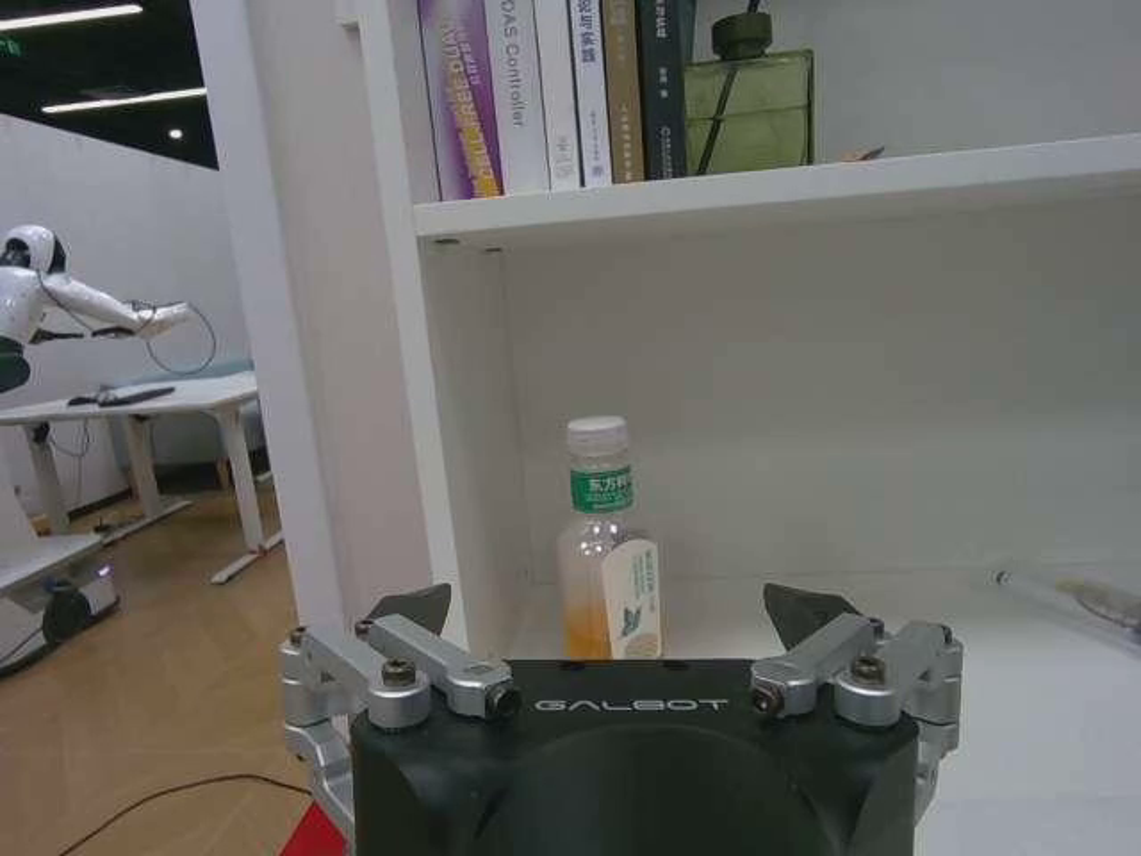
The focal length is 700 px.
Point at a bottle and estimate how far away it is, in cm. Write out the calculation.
Position in the image: (608, 566)
Opposite edges: (559, 542), (639, 535)
Span in pixels = √((639 − 559)² + (542 − 535)²) = 80 px
Real span ≈ 5.5 cm
Distance = focal length × real span ÷ span in pixels = 700 × 5.5 ÷ 80 = 48.1 cm
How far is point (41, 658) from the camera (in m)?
2.242
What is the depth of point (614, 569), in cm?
45.0
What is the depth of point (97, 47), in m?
5.484
